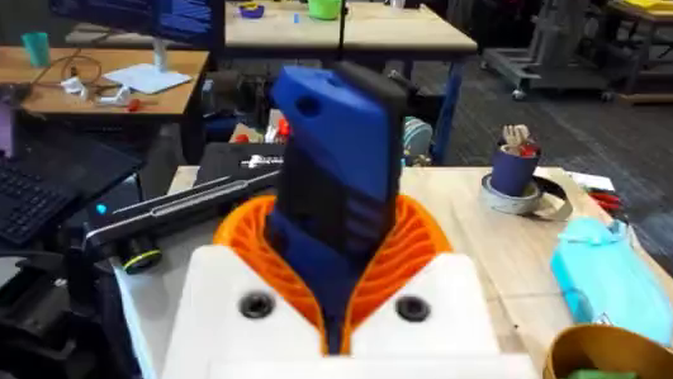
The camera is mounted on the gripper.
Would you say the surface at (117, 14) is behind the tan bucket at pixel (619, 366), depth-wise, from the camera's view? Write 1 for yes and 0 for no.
1
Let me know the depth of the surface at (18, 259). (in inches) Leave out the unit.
13.9
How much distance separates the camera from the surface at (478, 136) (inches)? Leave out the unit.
118.2
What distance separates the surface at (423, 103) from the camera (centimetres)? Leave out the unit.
245.7
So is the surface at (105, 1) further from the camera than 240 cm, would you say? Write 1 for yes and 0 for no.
0
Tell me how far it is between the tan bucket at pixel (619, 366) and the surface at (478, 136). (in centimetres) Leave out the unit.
263.8
